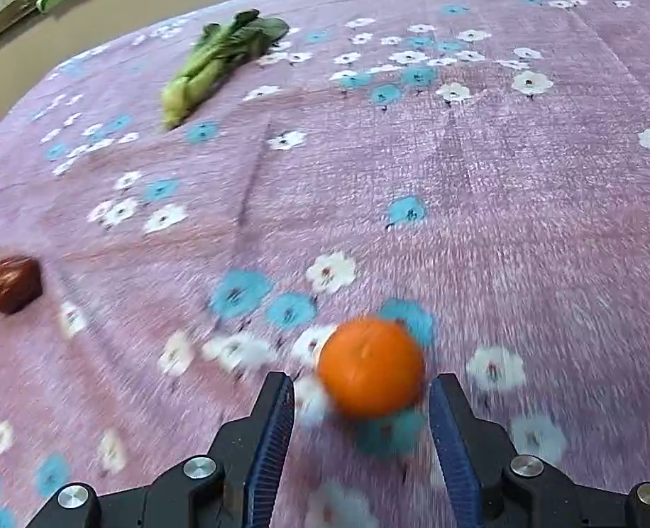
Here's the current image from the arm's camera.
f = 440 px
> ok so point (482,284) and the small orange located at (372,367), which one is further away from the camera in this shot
Point (482,284)
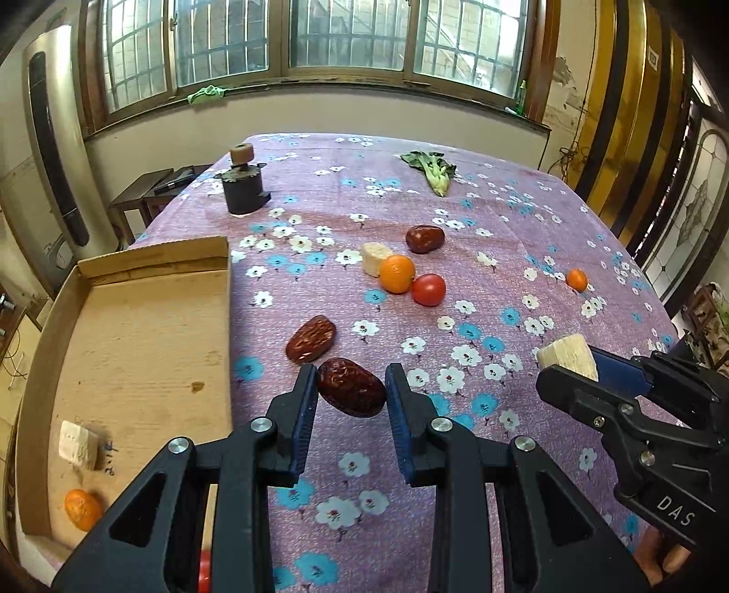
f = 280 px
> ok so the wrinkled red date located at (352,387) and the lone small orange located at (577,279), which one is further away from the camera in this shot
The lone small orange
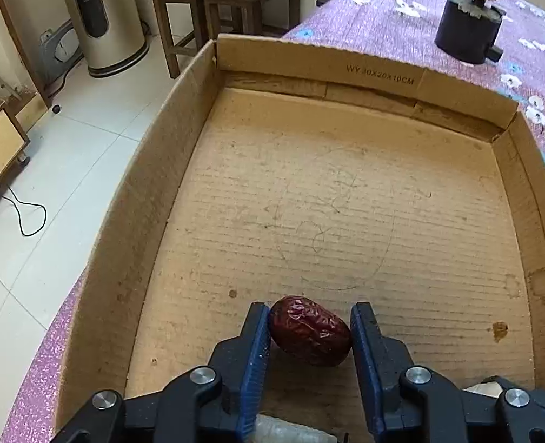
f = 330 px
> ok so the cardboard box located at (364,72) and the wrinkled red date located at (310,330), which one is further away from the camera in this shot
The cardboard box
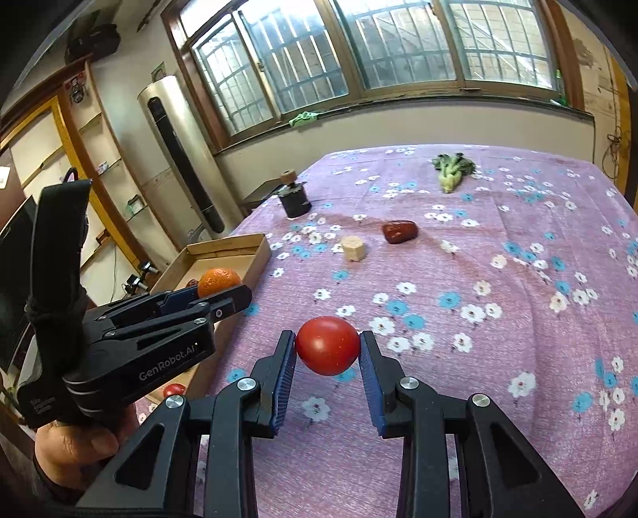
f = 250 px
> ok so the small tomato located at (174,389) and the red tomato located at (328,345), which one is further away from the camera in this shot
The small tomato
